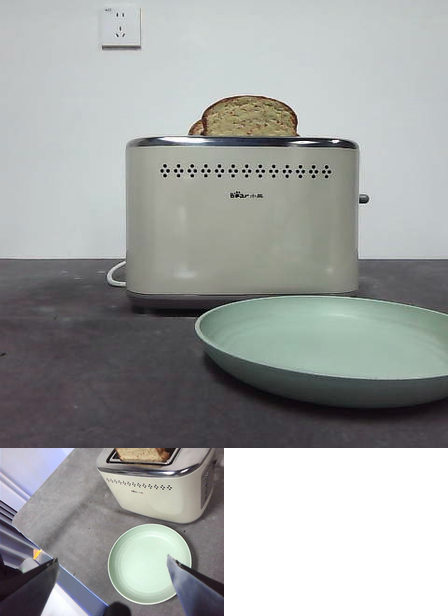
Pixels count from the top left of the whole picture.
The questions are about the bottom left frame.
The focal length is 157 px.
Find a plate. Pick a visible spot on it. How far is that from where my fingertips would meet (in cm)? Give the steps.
Where the fingertips would meet: pixel (114, 562), depth ~ 13.4 cm
Plate: pixel (150, 564), depth ~ 39.1 cm
Ahead = object depth - fingertip depth = 39.1 - 13.4 = 25.7 cm
Right of the fingertips ~ 8.8 cm
Down from the fingertips ~ 5.5 cm
Distance = sqrt(ahead**2 + right**2 + down**2) = sqrt(25.7**2 + 8.8**2 + 5.5**2) = 27.7 cm
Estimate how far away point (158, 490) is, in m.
0.326
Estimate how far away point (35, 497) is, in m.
0.807
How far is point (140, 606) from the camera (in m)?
0.355
